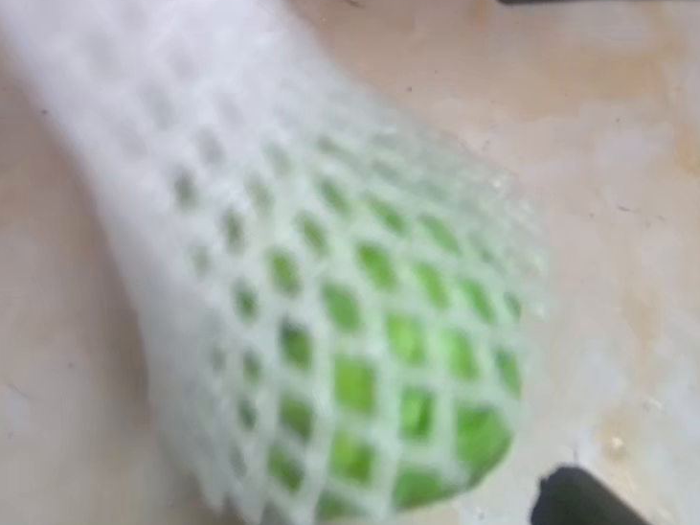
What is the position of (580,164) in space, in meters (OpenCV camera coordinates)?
(0.063, -0.028, 0.197)

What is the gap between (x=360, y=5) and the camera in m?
0.199

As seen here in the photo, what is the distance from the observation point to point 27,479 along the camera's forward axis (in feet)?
0.451

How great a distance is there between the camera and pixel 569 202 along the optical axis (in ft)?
0.629

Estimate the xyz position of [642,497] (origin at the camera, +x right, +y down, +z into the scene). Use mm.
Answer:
(62, 46, 170)

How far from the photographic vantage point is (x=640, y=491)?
0.170 metres

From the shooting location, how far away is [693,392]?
0.596 ft

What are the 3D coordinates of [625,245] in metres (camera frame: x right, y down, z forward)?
(0.071, -0.006, 0.191)

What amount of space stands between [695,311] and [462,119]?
0.073m

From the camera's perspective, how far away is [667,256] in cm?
19.3

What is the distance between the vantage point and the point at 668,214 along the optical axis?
0.649 ft

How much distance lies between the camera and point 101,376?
0.147m

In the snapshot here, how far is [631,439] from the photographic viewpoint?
0.174 m
